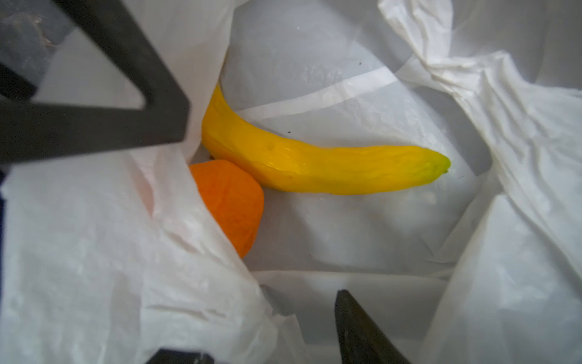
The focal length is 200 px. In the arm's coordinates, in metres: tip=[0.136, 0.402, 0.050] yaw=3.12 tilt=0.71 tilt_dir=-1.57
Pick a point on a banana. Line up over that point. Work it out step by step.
Banana: pixel (314, 167)
Spot straight below the gripper: (278, 280)
Offset right in the picture ~ 0.023 m
Offset up in the picture ~ 0.063 m
Picture right, in the arm's axes = (cos(yaw), sin(yaw)) = (cos(3.12), sin(3.12)) = (-1.000, 0.022)
Picture up, in the arm's axes = (-sin(yaw), cos(yaw)) = (-0.022, -1.000)
Move = offset right * picture right + offset up * picture up = 0.023 * (-1.000, 0.022) + 0.063 * (-0.022, -1.000) = (-0.024, -0.062) m
Target = tip + move = (0.136, 0.402) + (-0.024, -0.062) = (0.112, 0.340) m
Distance to move = sqrt((-0.024)**2 + (-0.062)**2) = 0.066 m
Lined up already (within 0.02 m)? 0.066 >= 0.02, so no
